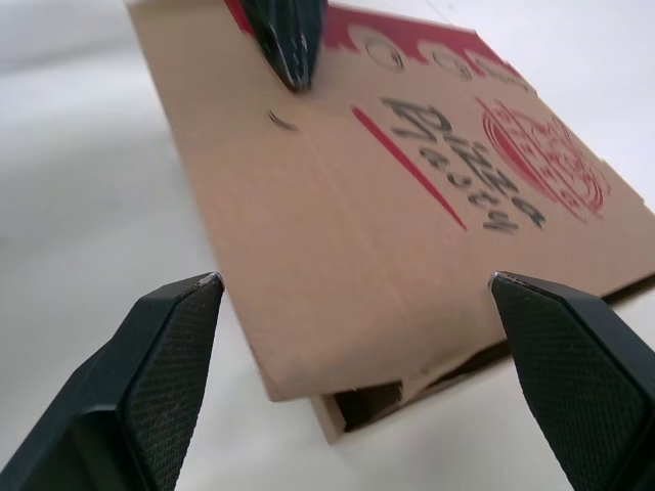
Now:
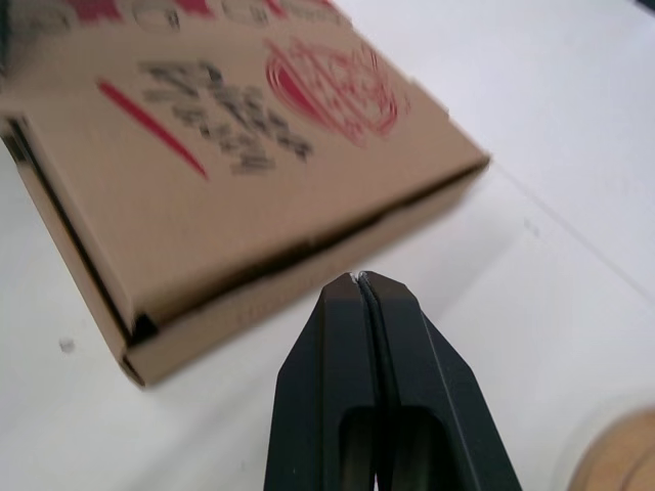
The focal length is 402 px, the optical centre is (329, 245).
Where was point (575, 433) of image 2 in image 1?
out of view
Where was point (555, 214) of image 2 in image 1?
out of view
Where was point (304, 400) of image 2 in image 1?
on the gripper
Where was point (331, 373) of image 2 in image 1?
on the gripper
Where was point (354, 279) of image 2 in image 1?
on the gripper
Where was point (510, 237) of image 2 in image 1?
out of view
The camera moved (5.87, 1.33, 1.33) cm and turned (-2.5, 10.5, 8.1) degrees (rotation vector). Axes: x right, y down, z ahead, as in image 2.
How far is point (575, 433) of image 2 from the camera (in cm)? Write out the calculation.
In image 1: out of view, so can't triangulate
Estimated depth ~ 18.6 cm
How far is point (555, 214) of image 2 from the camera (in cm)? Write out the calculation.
In image 1: out of view, so can't triangulate
Estimated depth ~ 26.9 cm
